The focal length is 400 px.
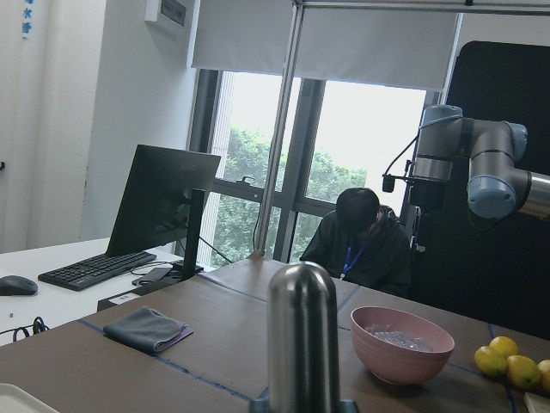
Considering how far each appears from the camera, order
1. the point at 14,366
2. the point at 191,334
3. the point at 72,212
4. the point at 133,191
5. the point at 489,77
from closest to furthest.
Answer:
the point at 14,366
the point at 191,334
the point at 133,191
the point at 489,77
the point at 72,212

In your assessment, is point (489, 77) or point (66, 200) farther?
point (66, 200)

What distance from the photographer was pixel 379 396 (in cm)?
69.9

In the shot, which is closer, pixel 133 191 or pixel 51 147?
pixel 133 191

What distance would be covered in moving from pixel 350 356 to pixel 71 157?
2057 mm

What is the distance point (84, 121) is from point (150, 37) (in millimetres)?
713

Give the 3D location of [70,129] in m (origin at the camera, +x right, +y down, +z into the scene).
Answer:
(-1.165, -0.451, 2.273)

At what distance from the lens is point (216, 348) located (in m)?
0.77

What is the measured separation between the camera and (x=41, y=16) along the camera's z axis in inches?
87.63

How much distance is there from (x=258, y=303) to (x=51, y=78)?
6.637 ft

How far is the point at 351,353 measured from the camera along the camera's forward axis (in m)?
0.84

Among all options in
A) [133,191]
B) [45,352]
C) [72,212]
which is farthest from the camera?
[72,212]

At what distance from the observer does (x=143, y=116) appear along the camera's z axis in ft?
8.52

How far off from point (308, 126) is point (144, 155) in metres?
1.94

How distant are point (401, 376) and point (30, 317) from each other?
846 millimetres

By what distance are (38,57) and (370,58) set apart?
197.0 centimetres

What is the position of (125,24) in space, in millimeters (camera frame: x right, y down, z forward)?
(-866, -1066, 2309)

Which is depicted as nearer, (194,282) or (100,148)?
(194,282)

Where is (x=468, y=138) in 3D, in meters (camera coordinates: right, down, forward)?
(0.389, -0.140, 0.804)

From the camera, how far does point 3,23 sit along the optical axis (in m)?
2.24

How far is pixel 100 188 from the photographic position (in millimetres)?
2387

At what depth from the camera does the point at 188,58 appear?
291.5cm

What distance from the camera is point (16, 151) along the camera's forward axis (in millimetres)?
2313
